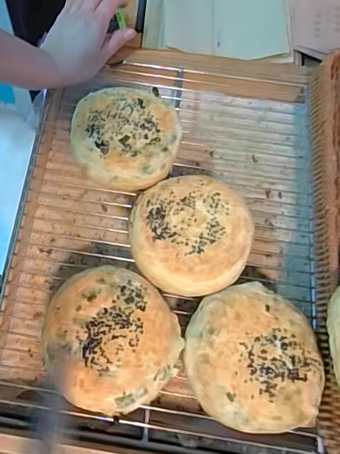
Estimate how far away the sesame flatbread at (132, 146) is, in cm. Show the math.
Opposite edges: (69, 137), (181, 137)
Actual span ≈ 11.5 cm
Apparent span = 181 - 69 = 112 px
Focal length ≈ 460 px
Distance = focal length * actual span / apparent span = 460 * 11.5 / 112 = 47.2 cm
